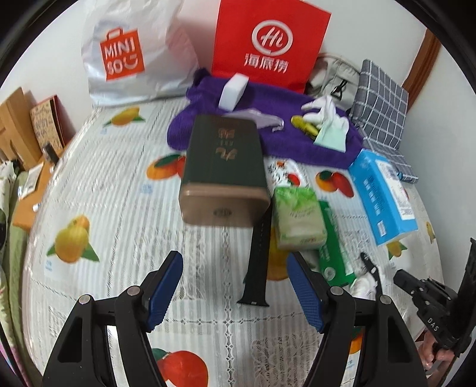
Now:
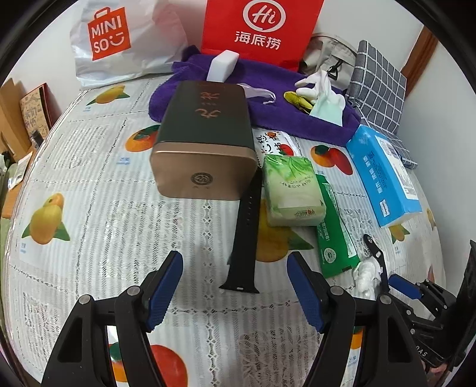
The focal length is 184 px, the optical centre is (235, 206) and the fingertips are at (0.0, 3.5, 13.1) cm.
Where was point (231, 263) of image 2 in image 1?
[246, 282]
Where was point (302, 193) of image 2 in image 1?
[307, 222]
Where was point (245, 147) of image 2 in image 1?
[259, 187]
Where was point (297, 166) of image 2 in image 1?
[303, 197]
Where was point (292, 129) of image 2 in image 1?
[299, 157]
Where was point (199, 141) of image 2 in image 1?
[220, 181]
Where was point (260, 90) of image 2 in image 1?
[270, 117]
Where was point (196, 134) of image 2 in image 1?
[218, 176]
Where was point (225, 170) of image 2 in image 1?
[242, 205]
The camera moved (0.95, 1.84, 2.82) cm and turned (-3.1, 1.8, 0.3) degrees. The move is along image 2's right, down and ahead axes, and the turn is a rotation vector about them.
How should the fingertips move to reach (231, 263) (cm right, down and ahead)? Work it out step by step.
Same point in image 1: (246, 282)
Lens distortion: small
Without the rotation = (246, 282) rotated by (3.1, -1.8, -0.3) degrees = (240, 270)
Shift in x = 240 - 231 = 9 px, too small to triangulate
Estimated depth ≈ 14.8 cm
Right of the camera = (x - centre x) * depth / focal length = (231 - 235) * 14.8 / 184 = -0.3 cm
Down from the camera = (y - centre y) * depth / focal length = (263 - 206) * 14.8 / 184 = 4.6 cm
Offset = (right, down, depth) - fingertips = (-0.3, 4.6, 14.8) - (0.0, 3.5, 13.1) = (-0.3, 1.1, 1.7) cm
Between the fingers? maybe
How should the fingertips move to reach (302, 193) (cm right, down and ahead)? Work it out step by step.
Same point in image 1: (307, 222)
Lens distortion: too large to triangulate
Estimated depth ≈ 16.1 cm
Right of the camera ≈ 6.2 cm
Down from the camera ≈ -1.3 cm
Offset = (right, down, depth) - fingertips = (6.2, -1.3, 16.1) - (0.0, 3.5, 13.1) = (6.2, -4.8, 3.0) cm
Between the fingers? no
